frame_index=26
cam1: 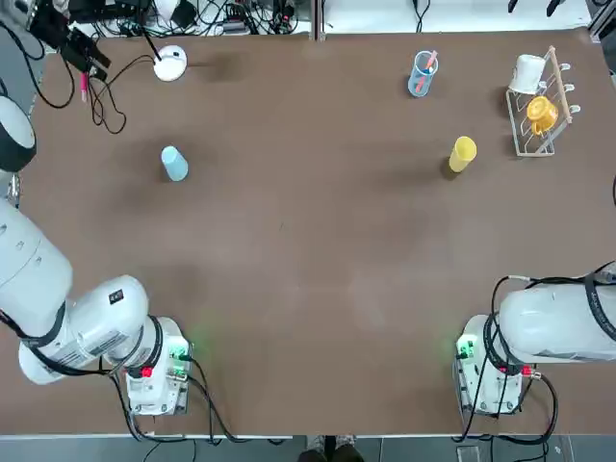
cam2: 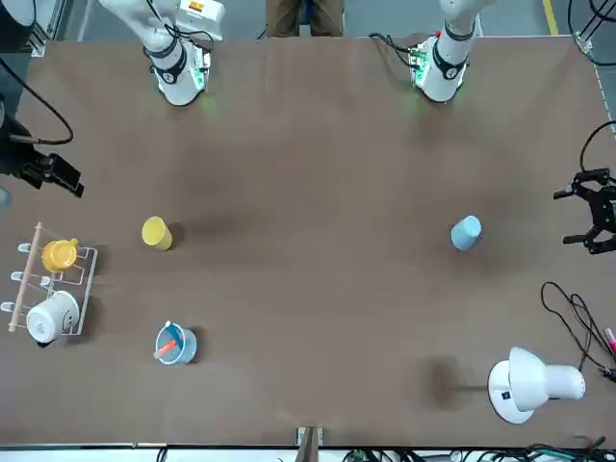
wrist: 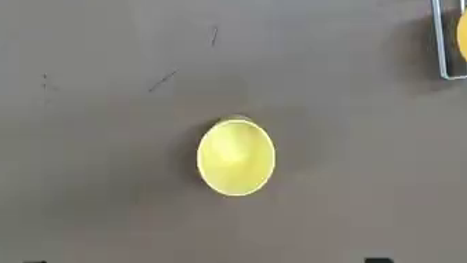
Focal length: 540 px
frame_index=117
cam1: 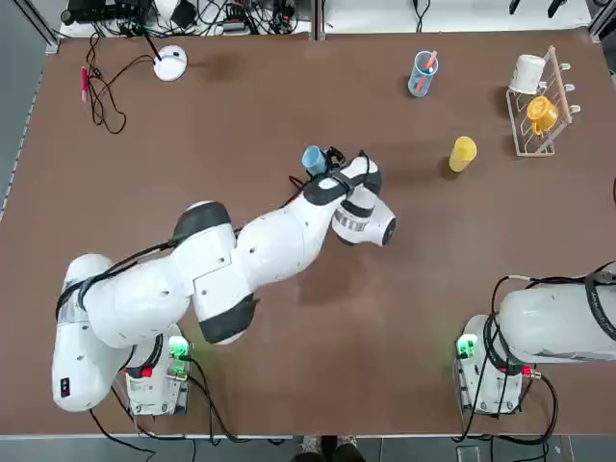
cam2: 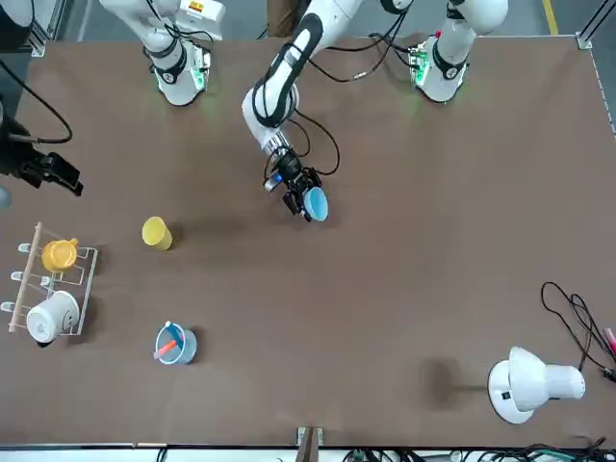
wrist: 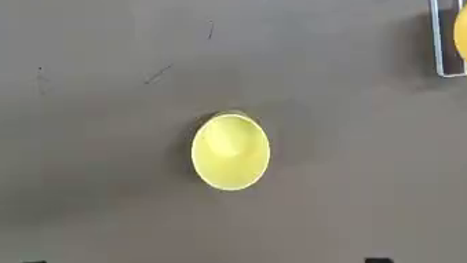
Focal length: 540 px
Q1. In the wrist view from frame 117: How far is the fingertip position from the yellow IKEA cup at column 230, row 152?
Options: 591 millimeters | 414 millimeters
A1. 414 millimeters

